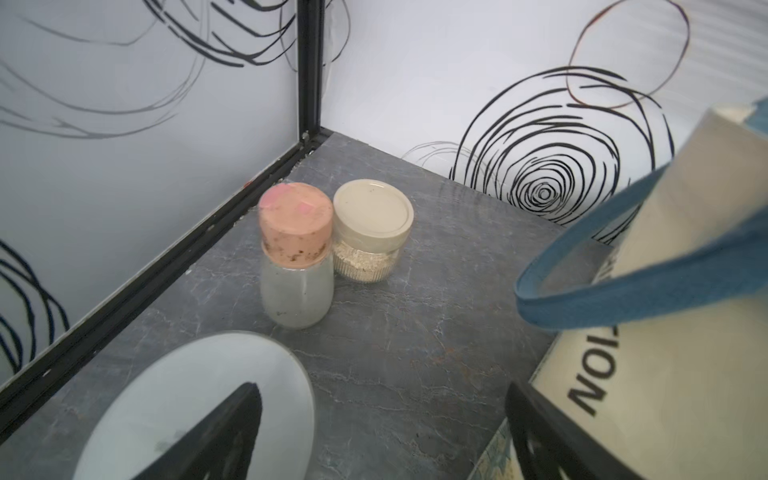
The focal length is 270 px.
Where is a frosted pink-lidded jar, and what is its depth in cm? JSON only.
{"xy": [294, 207], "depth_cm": 17.7}
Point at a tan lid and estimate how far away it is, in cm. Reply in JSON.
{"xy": [372, 207], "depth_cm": 25.8}
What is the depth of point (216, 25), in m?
0.27
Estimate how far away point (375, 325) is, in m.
0.26
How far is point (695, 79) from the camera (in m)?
0.33
